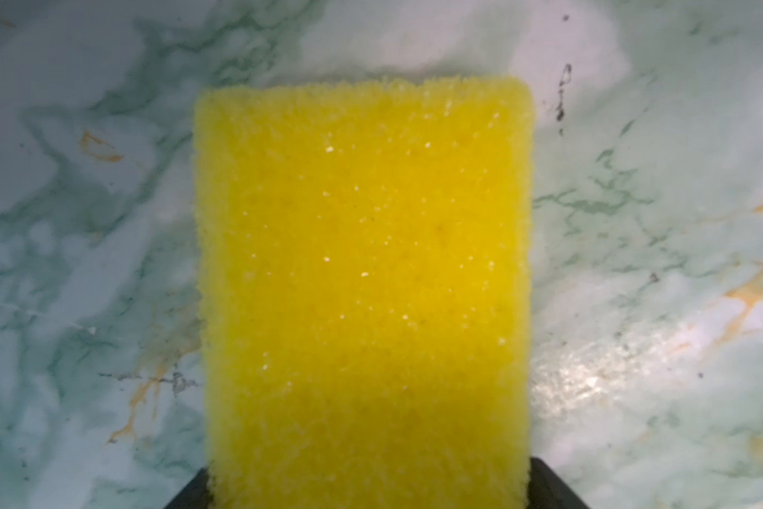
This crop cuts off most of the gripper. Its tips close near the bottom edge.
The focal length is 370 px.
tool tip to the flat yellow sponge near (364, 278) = 2 inches
